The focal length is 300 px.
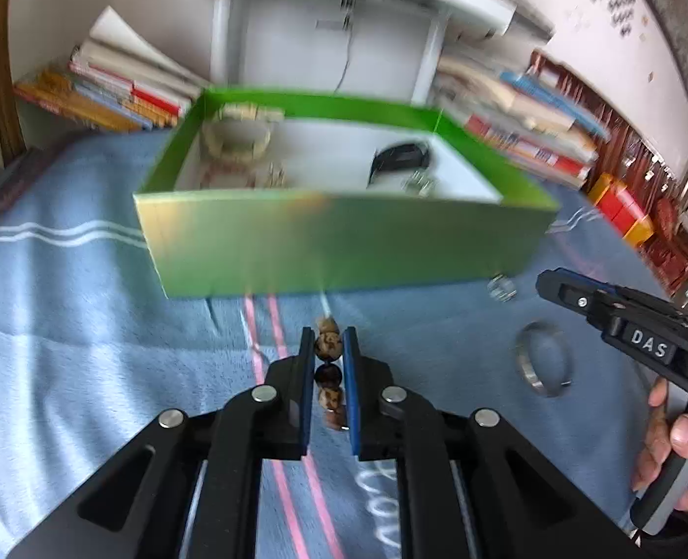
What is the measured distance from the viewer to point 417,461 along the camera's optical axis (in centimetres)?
5.4

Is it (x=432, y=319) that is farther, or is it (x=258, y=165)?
(x=258, y=165)

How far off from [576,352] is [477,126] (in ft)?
1.140

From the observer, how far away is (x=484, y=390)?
15.9 centimetres

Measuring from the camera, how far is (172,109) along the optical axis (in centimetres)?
29.1

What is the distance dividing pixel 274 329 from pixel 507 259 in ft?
0.580

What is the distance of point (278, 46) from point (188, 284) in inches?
17.79

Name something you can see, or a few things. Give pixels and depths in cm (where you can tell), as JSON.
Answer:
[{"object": "cream bangle", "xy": [235, 136]}, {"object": "green box", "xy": [326, 237], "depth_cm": 15.0}, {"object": "brown bead bracelet", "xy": [329, 346]}, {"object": "blue striped blanket", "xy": [55, 340]}, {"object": "black band", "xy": [398, 158]}, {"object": "white table leg", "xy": [228, 20], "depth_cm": 28.0}]

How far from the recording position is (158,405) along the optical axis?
11.8 centimetres

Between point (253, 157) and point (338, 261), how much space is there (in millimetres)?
167

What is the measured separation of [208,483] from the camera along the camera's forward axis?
1.73 inches

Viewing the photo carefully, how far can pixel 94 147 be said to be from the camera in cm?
25.2

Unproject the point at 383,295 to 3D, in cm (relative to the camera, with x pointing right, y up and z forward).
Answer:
(2.6, -1.1, 19.5)

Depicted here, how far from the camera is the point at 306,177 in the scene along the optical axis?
269 mm

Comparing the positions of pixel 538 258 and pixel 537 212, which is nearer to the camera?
pixel 537 212

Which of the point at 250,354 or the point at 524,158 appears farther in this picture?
the point at 524,158

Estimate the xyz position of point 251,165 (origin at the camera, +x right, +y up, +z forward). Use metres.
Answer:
(-0.087, 0.108, 0.264)

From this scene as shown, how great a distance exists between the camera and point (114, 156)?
24.6 centimetres
